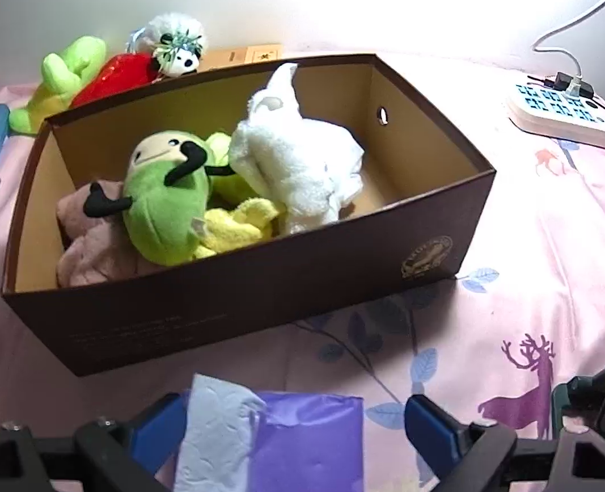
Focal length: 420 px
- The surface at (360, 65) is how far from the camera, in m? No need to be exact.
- approximately 0.39 m
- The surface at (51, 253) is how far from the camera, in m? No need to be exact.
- approximately 0.29 m
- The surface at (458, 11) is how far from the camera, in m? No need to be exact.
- approximately 0.57 m
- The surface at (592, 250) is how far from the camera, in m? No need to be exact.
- approximately 0.36 m
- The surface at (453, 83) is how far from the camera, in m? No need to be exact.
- approximately 0.57 m
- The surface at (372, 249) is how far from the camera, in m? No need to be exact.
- approximately 0.26 m
